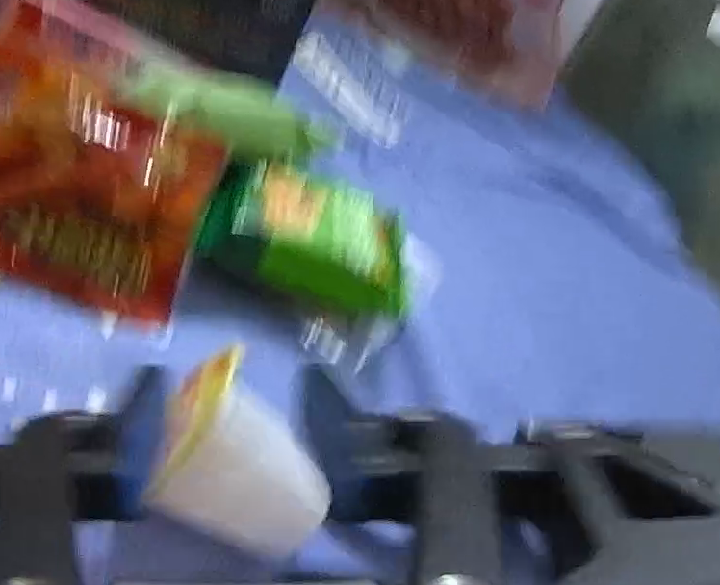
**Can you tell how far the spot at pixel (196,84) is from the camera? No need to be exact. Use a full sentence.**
The scene depth at the spot at pixel (196,84) is 11 inches.

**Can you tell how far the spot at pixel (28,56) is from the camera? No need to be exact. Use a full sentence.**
The scene depth at the spot at pixel (28,56) is 8 inches.

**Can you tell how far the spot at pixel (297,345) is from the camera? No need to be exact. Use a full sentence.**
The scene depth at the spot at pixel (297,345) is 10 inches.

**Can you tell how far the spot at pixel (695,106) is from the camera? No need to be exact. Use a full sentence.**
The scene depth at the spot at pixel (695,106) is 25 inches.

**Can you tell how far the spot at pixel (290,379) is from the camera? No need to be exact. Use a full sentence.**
The scene depth at the spot at pixel (290,379) is 9 inches.

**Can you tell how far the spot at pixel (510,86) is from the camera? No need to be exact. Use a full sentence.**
The scene depth at the spot at pixel (510,86) is 23 inches.

